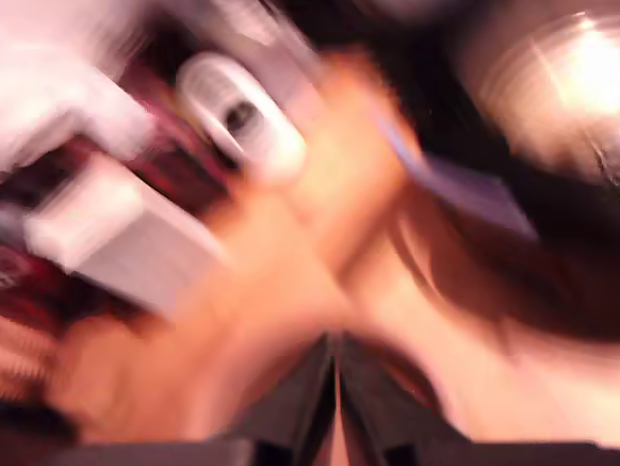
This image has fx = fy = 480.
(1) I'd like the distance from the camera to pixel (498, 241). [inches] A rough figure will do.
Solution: Depth: 15in.
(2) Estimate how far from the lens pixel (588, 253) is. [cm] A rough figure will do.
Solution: I'd say 35cm.
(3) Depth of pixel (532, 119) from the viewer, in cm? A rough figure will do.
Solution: Depth: 40cm.
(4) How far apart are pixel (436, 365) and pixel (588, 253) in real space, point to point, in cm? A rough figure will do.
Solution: 14cm
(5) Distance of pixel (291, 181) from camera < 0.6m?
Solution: yes
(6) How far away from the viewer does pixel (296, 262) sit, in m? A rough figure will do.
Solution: 0.44m from the camera.
